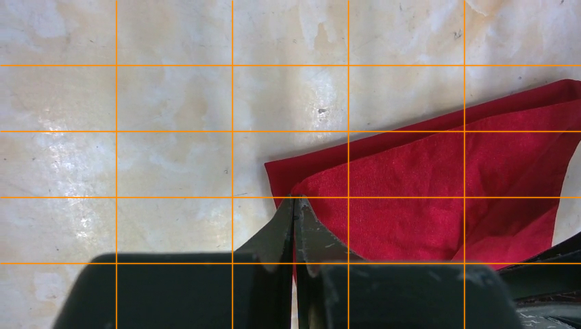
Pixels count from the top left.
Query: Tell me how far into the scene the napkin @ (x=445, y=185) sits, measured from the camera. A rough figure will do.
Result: 21 centimetres.
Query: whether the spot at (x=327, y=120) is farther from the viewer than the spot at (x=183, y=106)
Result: Yes.
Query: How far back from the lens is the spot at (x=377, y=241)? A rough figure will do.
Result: 21 centimetres.
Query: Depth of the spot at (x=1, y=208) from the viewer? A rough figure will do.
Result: 14 centimetres.
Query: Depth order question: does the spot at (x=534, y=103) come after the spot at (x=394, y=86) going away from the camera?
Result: Yes.
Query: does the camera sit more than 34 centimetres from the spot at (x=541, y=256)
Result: No.
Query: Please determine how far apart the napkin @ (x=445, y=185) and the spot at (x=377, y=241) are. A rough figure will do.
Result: 6 centimetres.
